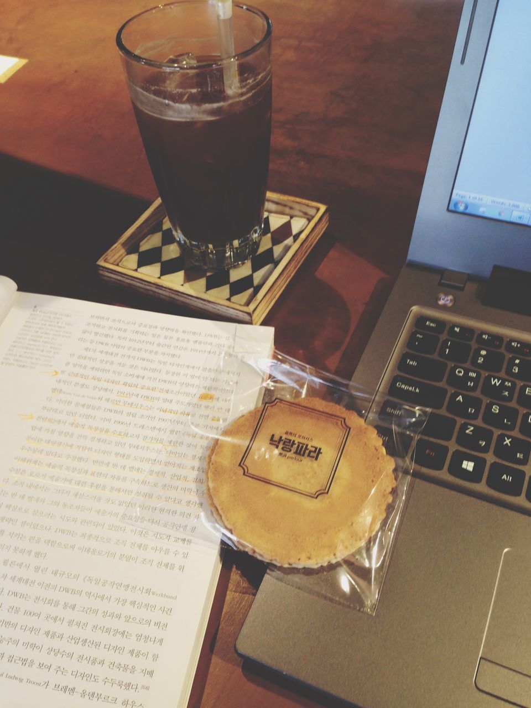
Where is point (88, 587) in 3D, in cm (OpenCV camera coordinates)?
(-12, 16, 36)

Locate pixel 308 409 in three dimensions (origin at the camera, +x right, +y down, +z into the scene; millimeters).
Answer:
(34, 44, 414)

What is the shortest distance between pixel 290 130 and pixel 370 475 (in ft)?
1.85

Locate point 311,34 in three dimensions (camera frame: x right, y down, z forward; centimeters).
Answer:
(8, -58, 95)

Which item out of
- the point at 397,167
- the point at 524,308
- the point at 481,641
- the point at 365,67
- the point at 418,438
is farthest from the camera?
the point at 365,67

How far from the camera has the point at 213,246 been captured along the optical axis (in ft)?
1.77

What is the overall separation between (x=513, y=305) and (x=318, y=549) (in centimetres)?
30

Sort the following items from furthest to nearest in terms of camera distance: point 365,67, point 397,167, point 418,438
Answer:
point 365,67
point 397,167
point 418,438

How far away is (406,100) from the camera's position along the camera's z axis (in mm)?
799

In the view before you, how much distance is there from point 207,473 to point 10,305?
30cm

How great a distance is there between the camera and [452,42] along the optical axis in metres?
0.88

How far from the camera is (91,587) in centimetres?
36

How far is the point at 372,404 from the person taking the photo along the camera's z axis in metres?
0.43

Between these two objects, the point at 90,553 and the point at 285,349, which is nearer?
the point at 90,553

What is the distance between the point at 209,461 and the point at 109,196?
1.41 ft

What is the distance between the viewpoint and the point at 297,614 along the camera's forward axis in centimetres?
34

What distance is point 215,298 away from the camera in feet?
1.68

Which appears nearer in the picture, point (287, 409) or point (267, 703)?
point (267, 703)

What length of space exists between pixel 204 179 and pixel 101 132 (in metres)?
0.38

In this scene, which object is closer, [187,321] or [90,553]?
[90,553]

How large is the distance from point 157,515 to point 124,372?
14cm

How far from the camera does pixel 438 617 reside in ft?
1.10

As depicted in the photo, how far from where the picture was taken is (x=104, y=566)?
0.37 metres
